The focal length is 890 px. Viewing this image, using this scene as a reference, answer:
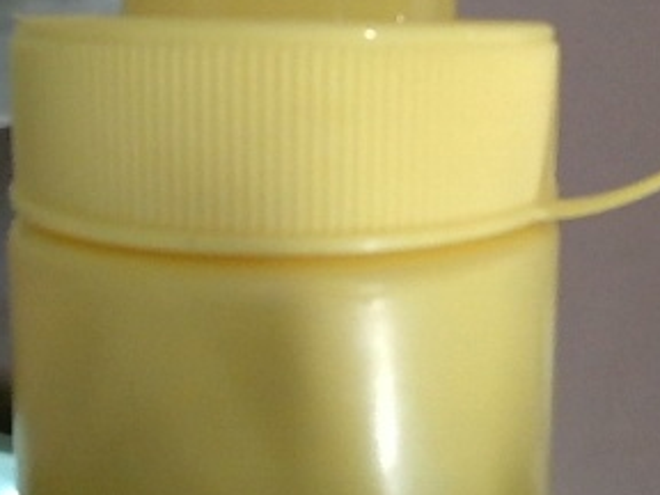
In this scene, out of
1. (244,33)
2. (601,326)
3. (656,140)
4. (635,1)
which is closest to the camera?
(244,33)

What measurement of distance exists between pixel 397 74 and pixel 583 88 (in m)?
0.252

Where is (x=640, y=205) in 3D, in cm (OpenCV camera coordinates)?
(12.6, -1.7, 35.4)

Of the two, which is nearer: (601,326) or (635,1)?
(635,1)

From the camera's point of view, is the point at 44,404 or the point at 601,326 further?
the point at 601,326

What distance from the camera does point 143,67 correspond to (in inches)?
2.75

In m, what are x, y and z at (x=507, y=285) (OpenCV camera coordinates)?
(0.016, 0.003, 0.081)

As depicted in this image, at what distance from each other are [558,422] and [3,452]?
260mm

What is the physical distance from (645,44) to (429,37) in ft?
0.852

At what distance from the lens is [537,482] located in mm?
93

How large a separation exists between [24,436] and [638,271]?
0.337 metres

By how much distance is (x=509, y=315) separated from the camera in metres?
0.082

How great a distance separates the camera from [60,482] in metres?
0.082

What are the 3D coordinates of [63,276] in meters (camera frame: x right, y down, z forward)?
(-0.022, 0.002, 0.076)

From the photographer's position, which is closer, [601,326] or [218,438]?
[218,438]

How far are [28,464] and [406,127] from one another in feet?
0.158

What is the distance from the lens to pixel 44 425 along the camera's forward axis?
82mm

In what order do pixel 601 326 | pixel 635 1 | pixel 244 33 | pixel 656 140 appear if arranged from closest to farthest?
pixel 244 33 → pixel 635 1 → pixel 656 140 → pixel 601 326

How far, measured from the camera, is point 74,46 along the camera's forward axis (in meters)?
0.074

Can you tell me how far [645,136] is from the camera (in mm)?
332

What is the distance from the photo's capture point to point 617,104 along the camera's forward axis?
1.038ft

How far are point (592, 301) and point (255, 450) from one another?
32.8cm

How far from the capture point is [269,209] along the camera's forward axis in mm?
70
